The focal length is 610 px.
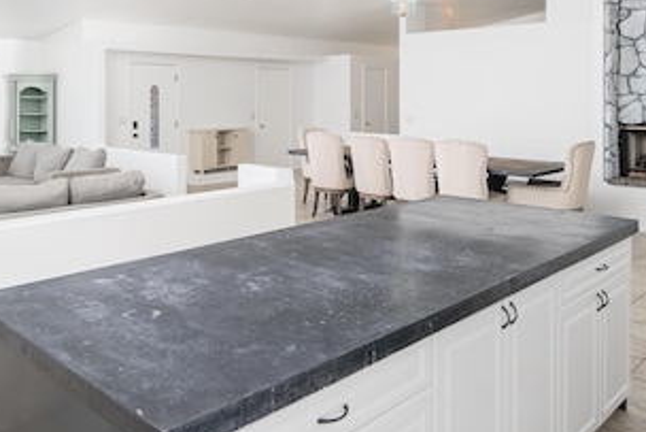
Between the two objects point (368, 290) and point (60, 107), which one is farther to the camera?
point (60, 107)

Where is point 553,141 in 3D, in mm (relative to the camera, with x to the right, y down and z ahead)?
(2583, -913, 7698)

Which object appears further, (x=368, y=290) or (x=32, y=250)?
(x=32, y=250)

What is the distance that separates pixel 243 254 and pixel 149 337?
695 mm

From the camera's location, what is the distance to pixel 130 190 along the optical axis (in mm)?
4131

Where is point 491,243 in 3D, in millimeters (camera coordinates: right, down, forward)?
(542, 77, 2239)

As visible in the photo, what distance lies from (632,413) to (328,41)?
8381 millimetres

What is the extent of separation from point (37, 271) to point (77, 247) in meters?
0.25

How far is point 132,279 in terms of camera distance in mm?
1639

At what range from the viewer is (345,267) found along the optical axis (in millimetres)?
1881

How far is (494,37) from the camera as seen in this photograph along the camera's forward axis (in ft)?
25.6

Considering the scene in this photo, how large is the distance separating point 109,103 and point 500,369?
6932 millimetres

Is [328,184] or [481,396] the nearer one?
[481,396]

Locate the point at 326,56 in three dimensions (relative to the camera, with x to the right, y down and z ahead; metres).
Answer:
(0.03, -2.70, 10.30)

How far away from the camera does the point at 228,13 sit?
7800 millimetres

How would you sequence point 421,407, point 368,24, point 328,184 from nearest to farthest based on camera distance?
1. point 421,407
2. point 328,184
3. point 368,24

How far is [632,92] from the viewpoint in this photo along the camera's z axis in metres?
6.49

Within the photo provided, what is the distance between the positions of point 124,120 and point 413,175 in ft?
13.5

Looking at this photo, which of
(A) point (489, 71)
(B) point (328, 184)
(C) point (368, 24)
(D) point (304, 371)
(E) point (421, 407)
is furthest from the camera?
(C) point (368, 24)

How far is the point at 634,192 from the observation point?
6410 millimetres

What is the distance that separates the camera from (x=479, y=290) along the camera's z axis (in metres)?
1.71

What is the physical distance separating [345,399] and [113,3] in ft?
21.0

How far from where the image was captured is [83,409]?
3.70ft
